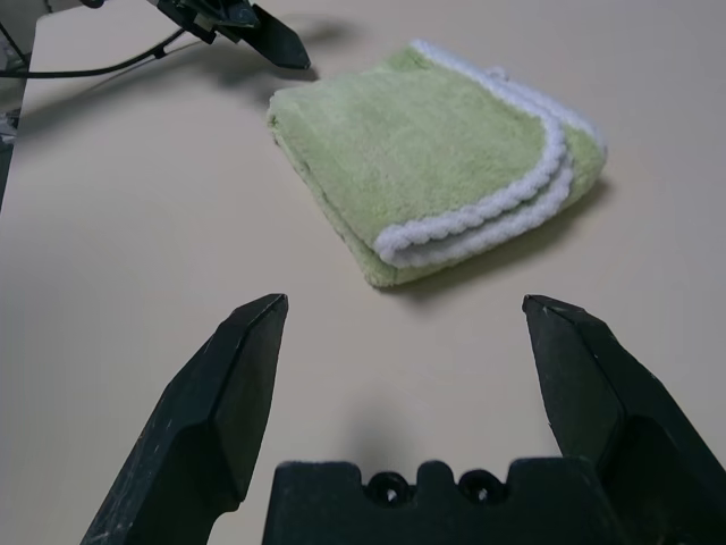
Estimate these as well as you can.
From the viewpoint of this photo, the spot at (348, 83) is 28.5 cm away.
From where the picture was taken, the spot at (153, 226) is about 25.5 cm away.
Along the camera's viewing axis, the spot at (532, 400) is 16.5 cm out.
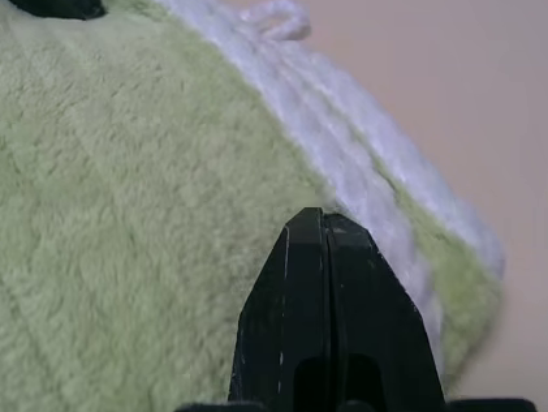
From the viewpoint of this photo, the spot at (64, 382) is 13.1 cm away.
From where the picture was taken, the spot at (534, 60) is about 19.9 cm away.
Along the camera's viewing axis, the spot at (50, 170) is 16.6 cm out.
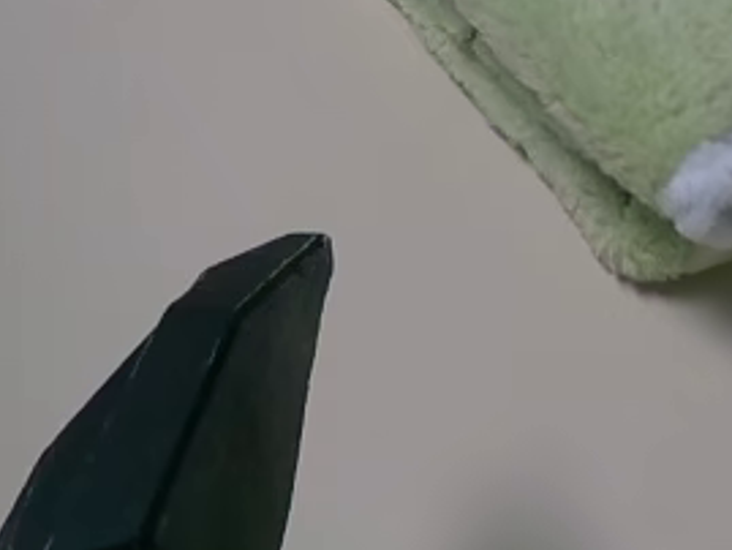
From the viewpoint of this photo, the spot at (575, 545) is 16.7 cm away.
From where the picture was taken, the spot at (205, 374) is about 9.4 cm away.
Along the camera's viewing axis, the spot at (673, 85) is 18.9 cm out.
